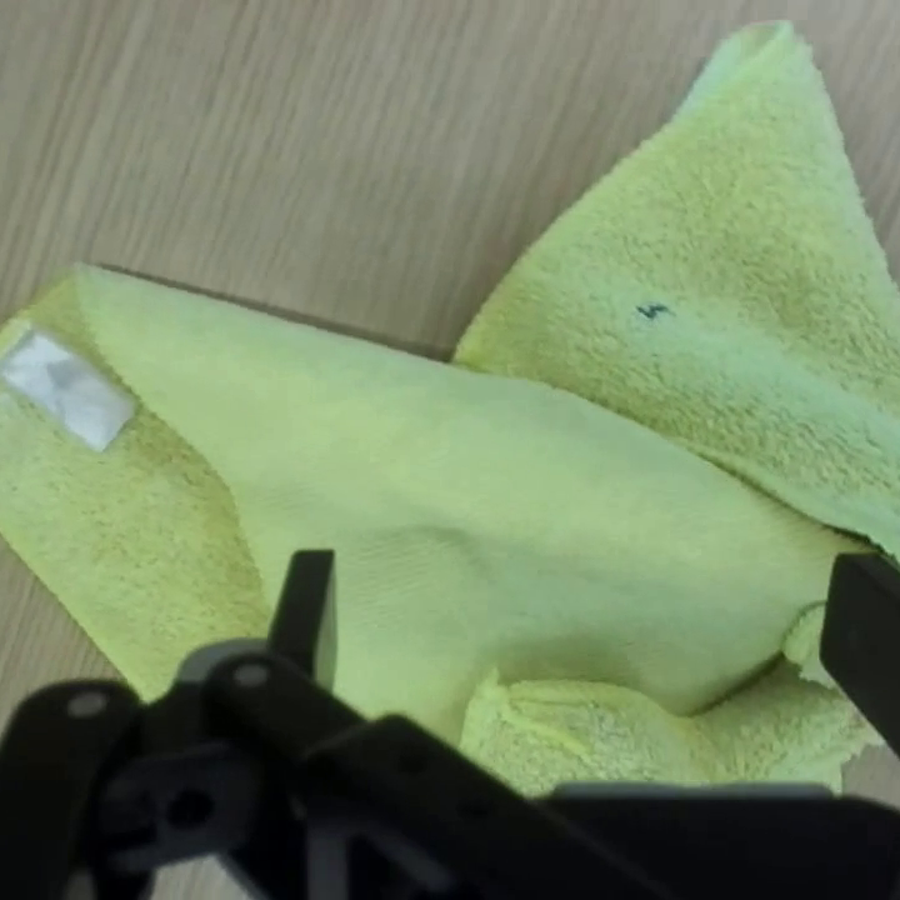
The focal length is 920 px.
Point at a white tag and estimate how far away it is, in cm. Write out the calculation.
Position in the image: (43, 370)
Edge pixels: (13, 346), (120, 429)
Size in the image = √((120 - 13)² + (429 - 346)²) = 135 px
Real size ≈ 3.7 cm
Distance = focal length × real size / size in the image = 920 × 3.7 / 135 = 25.2 cm
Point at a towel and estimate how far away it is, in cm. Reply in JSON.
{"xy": [588, 495], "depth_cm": 20.3}
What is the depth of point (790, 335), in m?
0.236
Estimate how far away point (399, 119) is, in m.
0.244
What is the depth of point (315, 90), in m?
0.243
